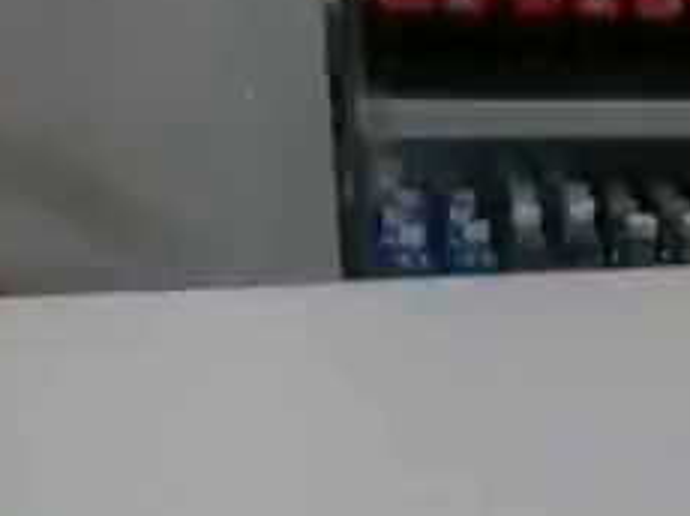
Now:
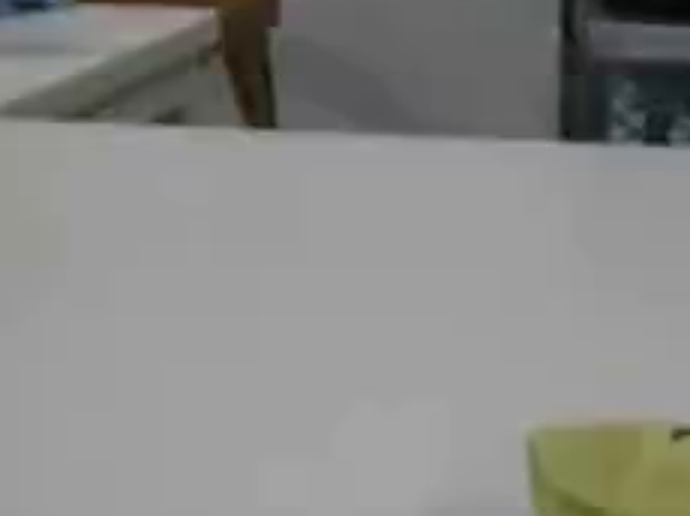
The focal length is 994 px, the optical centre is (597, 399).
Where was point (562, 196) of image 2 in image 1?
[489, 359]
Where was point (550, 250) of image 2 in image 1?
[521, 448]
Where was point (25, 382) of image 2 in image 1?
out of view
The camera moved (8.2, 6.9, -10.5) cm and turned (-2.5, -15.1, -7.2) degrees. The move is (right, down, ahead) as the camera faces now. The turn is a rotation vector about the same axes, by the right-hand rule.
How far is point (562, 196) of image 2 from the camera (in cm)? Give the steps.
Same point in image 1: (489, 359)
Lens distortion: small
With the camera's turn undone = (489, 359) rotated by (2.5, 15.1, 7.2) degrees = (761, 318)
Parallax in x = 761 − 562 = 199 px
Pixels from centre = 761 − 597 = 164 px
Depth = (focal length × move right − pixels from centre × move ahead) ÷ parallax = (994 × 8.2 − 164 × (-10.5)) ÷ 199 = (8150.8 − (-1722)) ÷ 199 = 9872.8 ÷ 199 = 49.6 cm
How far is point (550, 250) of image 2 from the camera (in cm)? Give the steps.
Same point in image 1: (521, 448)
Lens distortion: small
With the camera's turn undone = (521, 448) rotated by (2.5, 15.1, 7.2) degrees = (782, 411)
Parallax in x = 782 − 550 = 232 px
Pixels from centre = 782 − 597 = 185 px
Depth = (focal length × move right − pixels from centre × move ahead) ÷ parallax = (994 × 8.2 − 185 × (-10.5)) ÷ 232 = (8150.8 − (-1942.5)) ÷ 232 = 10093.3 ÷ 232 = 43.5 cm
